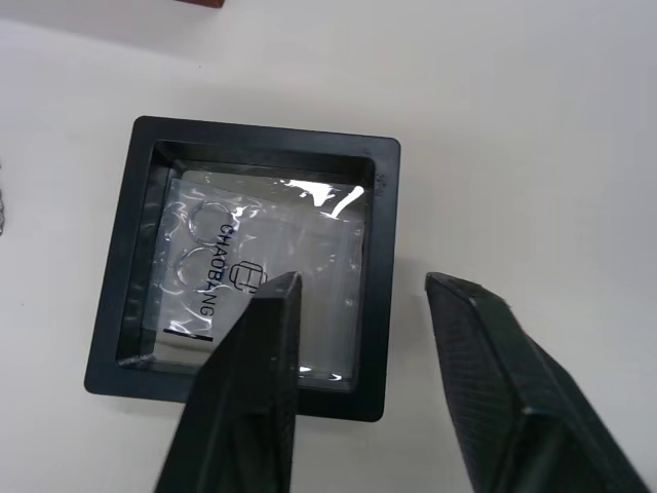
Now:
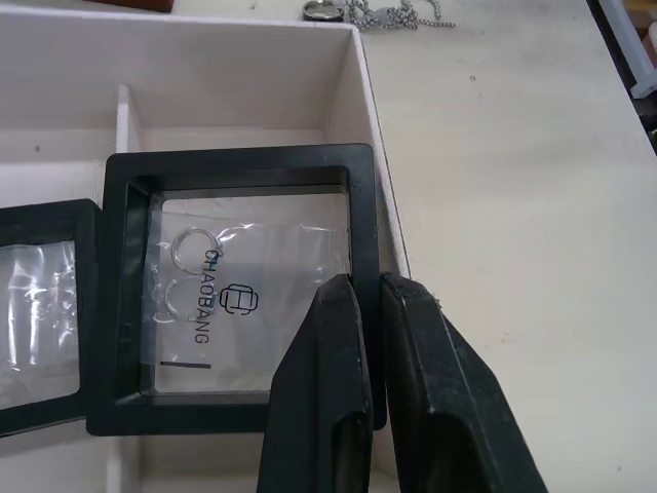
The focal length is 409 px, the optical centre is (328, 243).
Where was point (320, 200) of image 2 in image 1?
moved
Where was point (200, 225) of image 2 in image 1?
moved
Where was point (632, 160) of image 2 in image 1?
out of view
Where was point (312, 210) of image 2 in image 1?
moved
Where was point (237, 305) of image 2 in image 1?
moved
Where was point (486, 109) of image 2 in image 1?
out of view
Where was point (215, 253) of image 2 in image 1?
moved
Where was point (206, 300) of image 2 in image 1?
moved
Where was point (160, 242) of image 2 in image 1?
moved
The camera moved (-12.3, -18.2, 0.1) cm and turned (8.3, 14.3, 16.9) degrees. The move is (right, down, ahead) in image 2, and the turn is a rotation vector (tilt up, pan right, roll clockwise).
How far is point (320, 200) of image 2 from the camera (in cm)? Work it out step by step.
In image 1: it moved, so can't triangulate
Depth ≈ 11.5 cm
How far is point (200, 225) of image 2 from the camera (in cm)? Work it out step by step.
In image 1: it moved, so can't triangulate
Depth ≈ 10.9 cm
